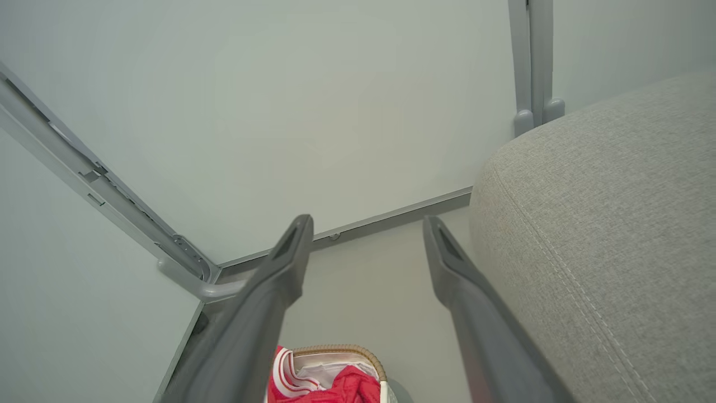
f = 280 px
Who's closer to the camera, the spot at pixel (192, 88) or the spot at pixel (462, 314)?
the spot at pixel (462, 314)
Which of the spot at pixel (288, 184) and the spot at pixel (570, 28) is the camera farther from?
the spot at pixel (288, 184)
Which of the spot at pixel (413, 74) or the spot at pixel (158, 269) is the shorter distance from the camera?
the spot at pixel (413, 74)
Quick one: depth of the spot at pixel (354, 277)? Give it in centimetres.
72.4 cm
